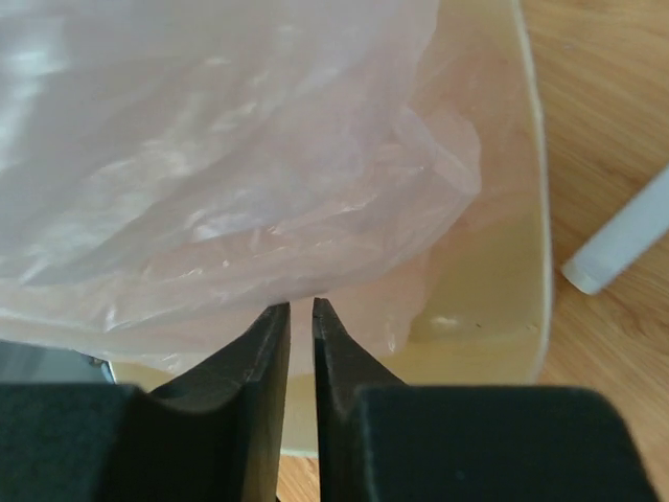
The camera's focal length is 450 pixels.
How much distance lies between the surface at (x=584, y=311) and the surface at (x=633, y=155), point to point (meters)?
approximately 0.125 metres
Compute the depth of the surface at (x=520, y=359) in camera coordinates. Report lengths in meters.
approximately 0.370 metres
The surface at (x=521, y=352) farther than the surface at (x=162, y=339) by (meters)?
approximately 0.184 metres
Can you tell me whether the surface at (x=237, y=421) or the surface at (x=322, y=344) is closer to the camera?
the surface at (x=237, y=421)
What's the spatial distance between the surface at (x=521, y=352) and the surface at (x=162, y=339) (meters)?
approximately 0.294 metres
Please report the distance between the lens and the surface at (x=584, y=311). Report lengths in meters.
approximately 0.355 metres
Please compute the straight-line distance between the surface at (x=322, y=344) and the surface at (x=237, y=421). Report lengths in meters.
approximately 0.040 metres
